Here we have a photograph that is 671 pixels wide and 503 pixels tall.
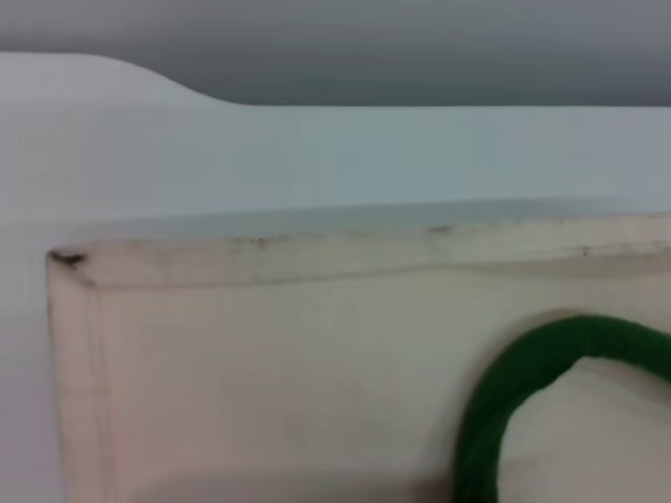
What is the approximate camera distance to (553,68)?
324mm

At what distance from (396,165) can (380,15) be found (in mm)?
66

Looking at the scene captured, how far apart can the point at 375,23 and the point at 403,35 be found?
0.052ft

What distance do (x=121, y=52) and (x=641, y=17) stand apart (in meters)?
0.235

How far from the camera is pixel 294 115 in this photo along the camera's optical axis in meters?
0.254

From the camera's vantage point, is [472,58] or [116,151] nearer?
[116,151]

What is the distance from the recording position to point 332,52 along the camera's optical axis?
28.8 cm

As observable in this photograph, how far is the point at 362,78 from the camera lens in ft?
1.008

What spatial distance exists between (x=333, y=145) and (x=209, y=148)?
50 mm

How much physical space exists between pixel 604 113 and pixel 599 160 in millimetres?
29

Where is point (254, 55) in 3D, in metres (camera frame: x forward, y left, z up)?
(0.282, 0.033, 0.088)

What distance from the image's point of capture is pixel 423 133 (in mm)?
271

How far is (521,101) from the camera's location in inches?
13.51

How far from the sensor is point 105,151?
0.227m

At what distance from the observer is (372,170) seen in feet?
0.844

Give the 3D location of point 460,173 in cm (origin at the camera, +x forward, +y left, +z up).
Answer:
(26.9, -5.6, 3.4)

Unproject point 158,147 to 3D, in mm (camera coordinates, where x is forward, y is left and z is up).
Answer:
(233, 62, 39)

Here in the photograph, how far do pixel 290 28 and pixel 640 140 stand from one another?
0.172 meters

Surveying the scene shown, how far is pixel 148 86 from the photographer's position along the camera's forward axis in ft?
0.789
